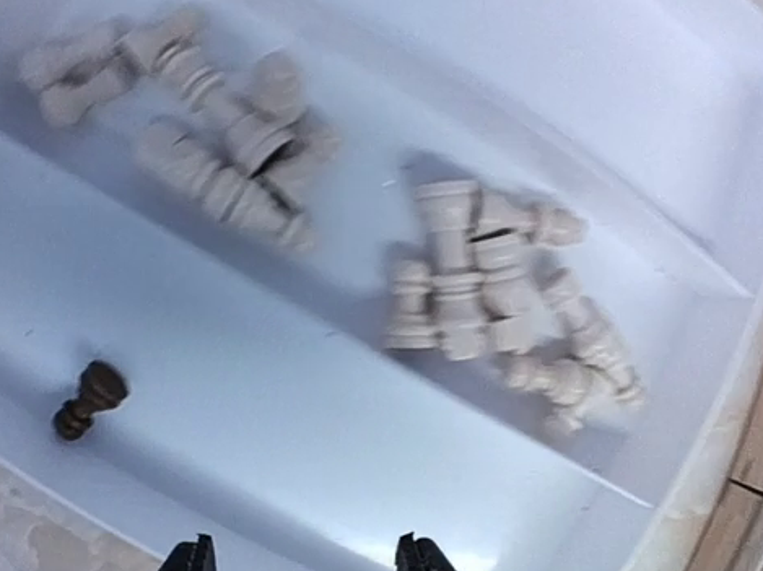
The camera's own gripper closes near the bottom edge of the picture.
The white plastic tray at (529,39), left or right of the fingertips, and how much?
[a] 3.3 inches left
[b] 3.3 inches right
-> [b] 3.3 inches right
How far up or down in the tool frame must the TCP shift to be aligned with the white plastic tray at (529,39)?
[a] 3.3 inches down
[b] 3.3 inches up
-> [b] 3.3 inches up
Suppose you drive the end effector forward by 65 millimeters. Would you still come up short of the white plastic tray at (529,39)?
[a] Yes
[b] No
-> [a] Yes
